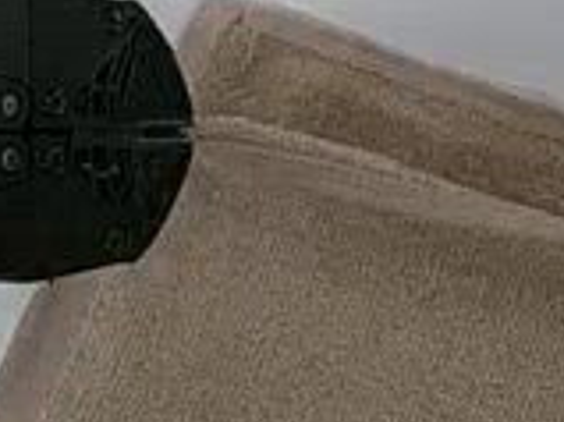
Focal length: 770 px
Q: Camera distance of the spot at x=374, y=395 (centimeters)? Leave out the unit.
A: 25.2
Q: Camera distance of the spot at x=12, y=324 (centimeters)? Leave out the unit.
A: 27.6
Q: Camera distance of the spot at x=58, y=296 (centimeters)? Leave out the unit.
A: 27.4
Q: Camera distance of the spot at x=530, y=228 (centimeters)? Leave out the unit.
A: 24.2
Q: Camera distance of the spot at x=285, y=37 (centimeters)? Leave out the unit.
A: 26.4
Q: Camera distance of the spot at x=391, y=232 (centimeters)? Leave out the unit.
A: 25.3
